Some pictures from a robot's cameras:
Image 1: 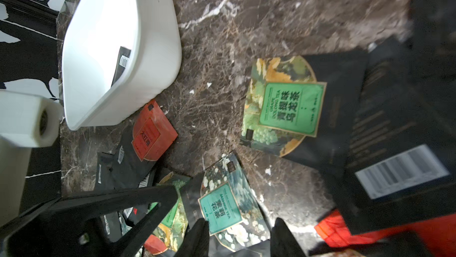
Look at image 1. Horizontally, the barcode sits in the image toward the right.
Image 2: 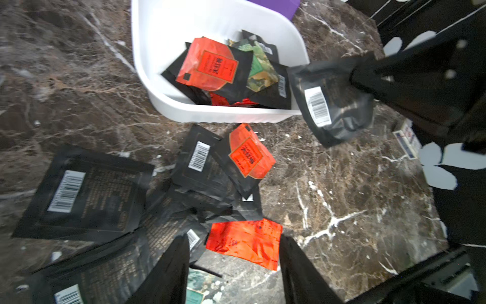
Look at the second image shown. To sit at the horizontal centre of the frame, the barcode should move right.
